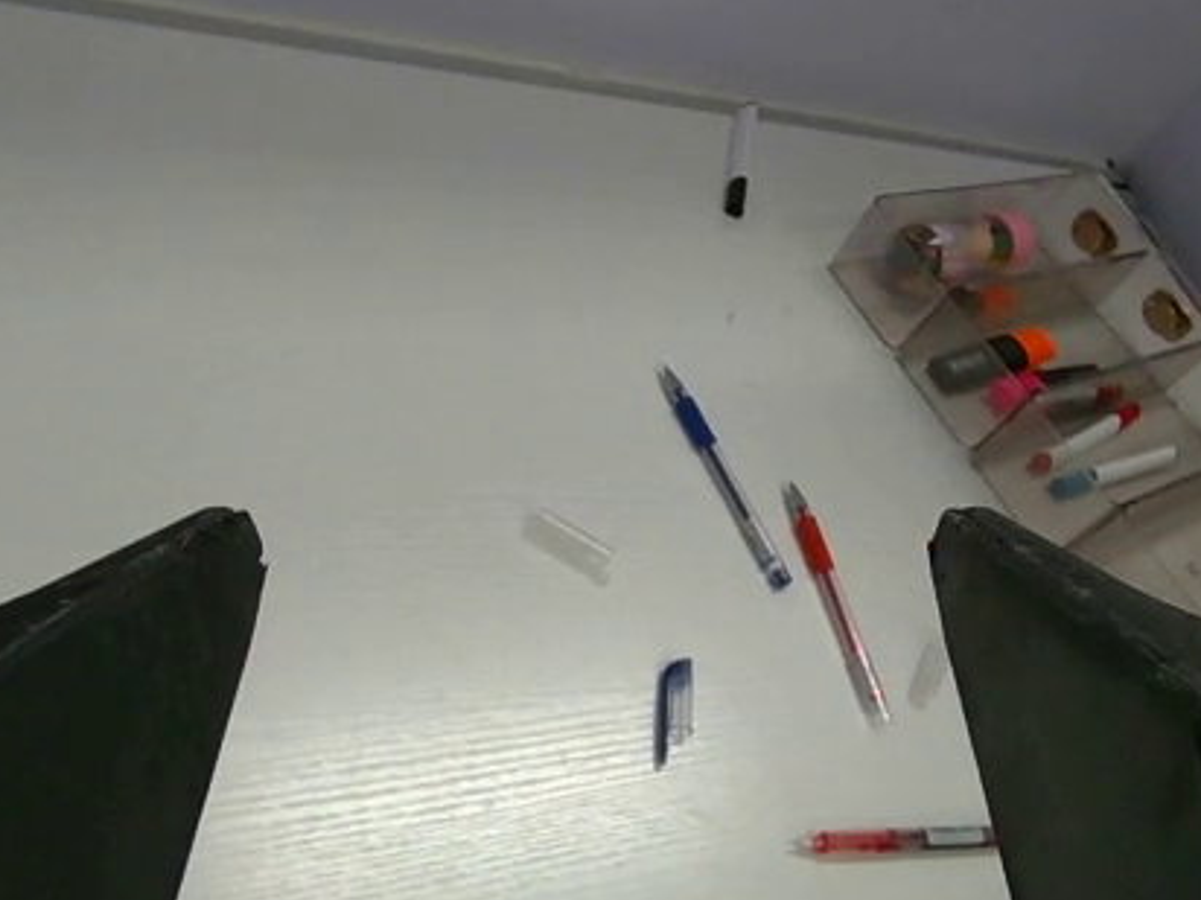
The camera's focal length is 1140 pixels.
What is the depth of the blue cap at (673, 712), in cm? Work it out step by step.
True span ≈ 4.0 cm
Endpoints: (673, 662), (673, 755)
Apparent span = 755 - 662 = 93 px
Depth = focal length · true span / apparent span = 1140 · 4.0 / 93 = 49.0 cm
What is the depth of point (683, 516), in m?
0.558
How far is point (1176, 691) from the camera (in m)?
0.086
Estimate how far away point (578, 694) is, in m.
0.476
